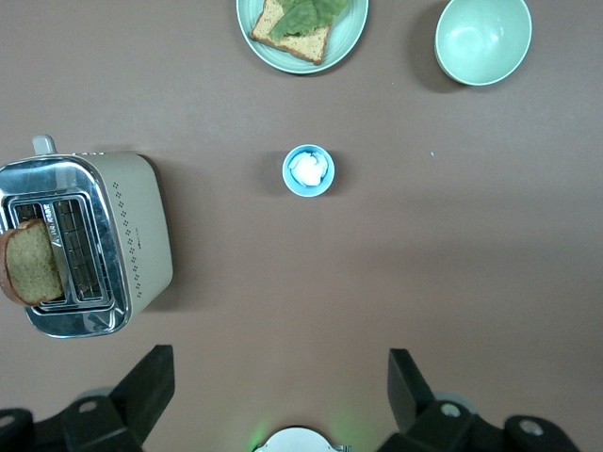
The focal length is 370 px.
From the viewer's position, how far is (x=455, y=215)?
0.633 meters

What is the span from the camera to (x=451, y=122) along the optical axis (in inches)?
23.61

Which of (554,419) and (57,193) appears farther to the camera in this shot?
(554,419)

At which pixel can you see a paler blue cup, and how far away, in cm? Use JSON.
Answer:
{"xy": [308, 170], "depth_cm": 58.5}

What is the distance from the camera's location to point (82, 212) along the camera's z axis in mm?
467

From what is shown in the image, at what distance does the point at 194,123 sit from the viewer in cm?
61.4

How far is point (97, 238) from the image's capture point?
18.79 inches

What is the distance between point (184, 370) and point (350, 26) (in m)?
0.686

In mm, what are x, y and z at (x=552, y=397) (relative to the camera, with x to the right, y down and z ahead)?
(481, 326, 702)

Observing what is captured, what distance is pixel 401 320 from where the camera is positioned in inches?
26.71

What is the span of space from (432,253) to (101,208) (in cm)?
52.7

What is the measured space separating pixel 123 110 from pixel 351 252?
18.15 inches

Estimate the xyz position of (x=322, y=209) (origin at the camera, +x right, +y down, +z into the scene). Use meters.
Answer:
(0.032, -0.036, 0.640)

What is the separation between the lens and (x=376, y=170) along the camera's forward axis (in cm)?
62.1

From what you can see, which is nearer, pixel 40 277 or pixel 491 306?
pixel 40 277

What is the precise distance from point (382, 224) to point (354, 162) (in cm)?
11.9

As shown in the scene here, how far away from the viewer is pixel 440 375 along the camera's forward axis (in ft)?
2.298

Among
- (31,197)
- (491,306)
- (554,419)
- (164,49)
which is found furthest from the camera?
(554,419)
